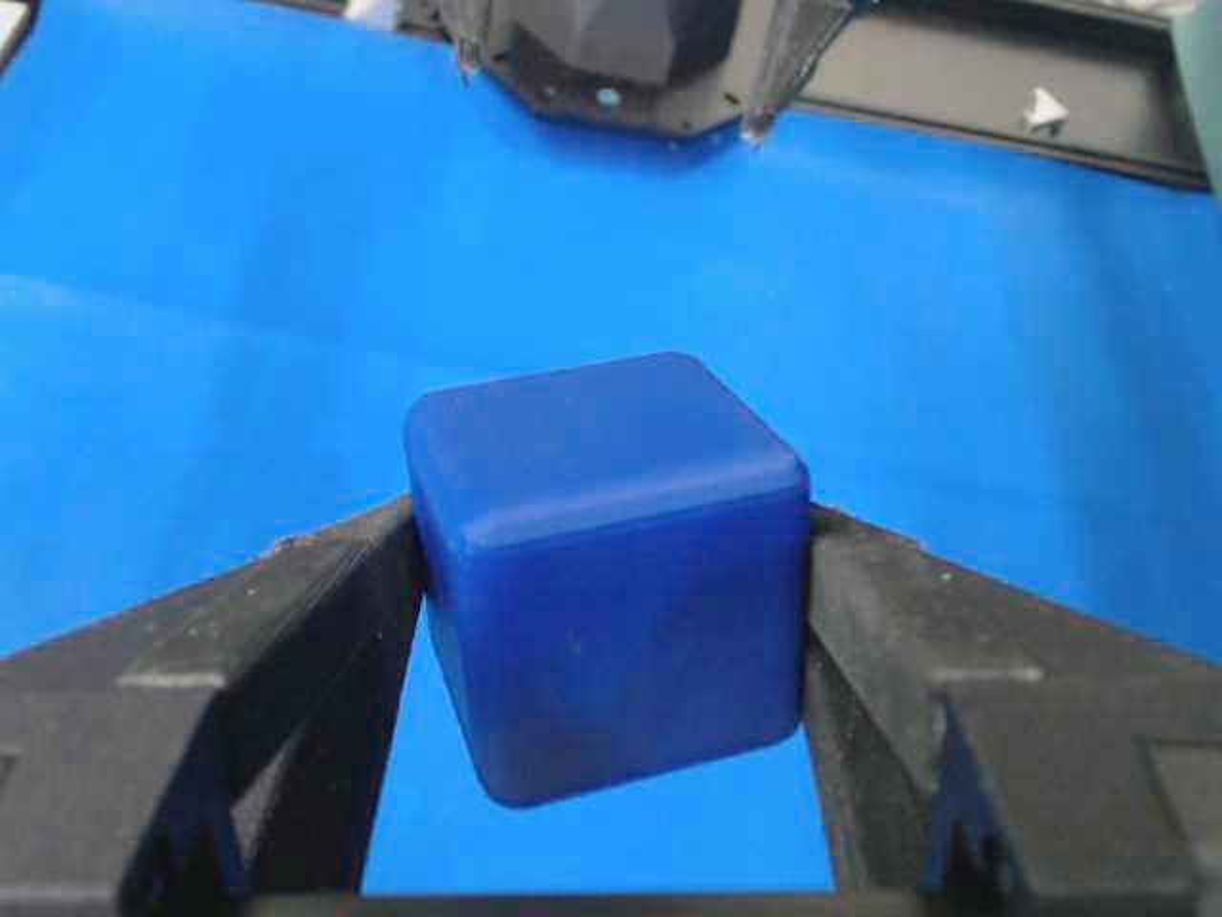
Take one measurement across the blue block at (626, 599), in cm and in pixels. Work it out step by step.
Real size ≈ 5.3 cm
Edges: (587, 365), (656, 774)
Size in pixels = √((656 - 587)² + (774 - 365)²) = 415 px
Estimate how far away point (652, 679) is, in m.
0.141
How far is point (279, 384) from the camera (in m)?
0.526
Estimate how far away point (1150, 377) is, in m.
0.613
